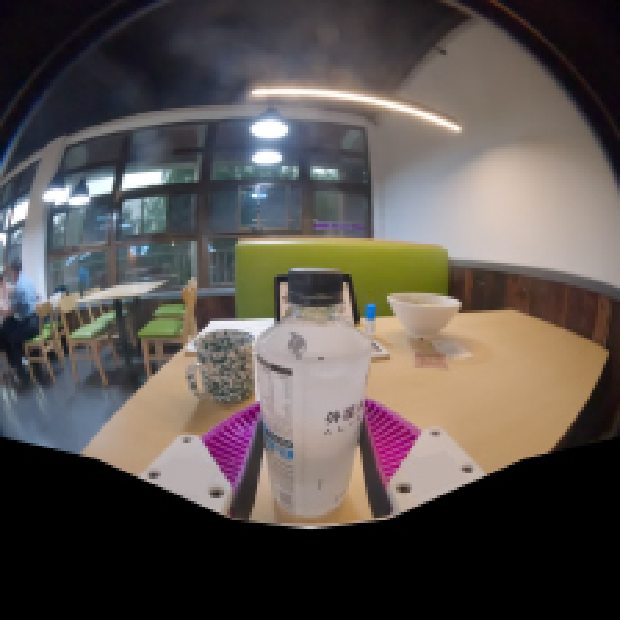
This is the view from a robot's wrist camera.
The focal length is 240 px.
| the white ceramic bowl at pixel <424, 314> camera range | 52.1cm |
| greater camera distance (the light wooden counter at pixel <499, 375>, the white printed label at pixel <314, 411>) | the light wooden counter |
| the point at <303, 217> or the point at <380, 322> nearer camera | the point at <380, 322> |
